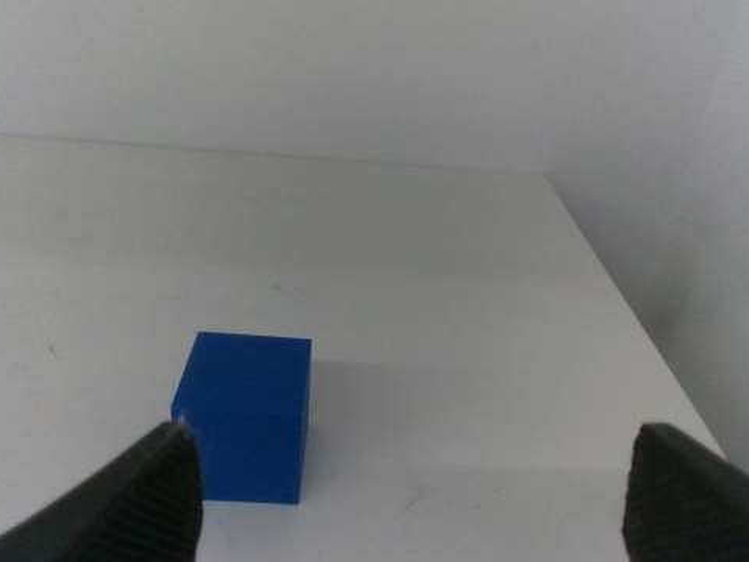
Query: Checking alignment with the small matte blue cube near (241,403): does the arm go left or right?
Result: left
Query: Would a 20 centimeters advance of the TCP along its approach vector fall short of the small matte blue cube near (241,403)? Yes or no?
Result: no
